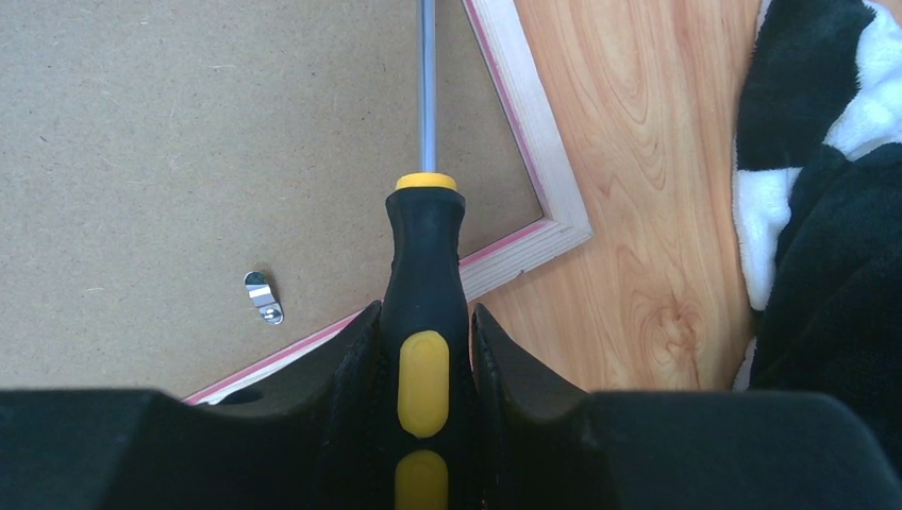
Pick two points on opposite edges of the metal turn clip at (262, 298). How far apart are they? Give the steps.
Actual size ≈ 2.2 cm
Edges: (249, 272), (276, 323)
Size in pixels = sqrt((276 - 249)^2 + (323 - 272)^2) = 58 px
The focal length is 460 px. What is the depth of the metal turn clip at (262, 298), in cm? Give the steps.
Distance from the camera = focal length * actual size / size in pixels = 460 * 2.2 / 58 = 17.4 cm
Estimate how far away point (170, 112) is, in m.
0.150
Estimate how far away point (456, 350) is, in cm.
11.2
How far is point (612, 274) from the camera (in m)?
0.214
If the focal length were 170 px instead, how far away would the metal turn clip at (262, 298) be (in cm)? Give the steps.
Distance from the camera = focal length * actual size / size in pixels = 170 * 2.2 / 58 = 6.4 cm
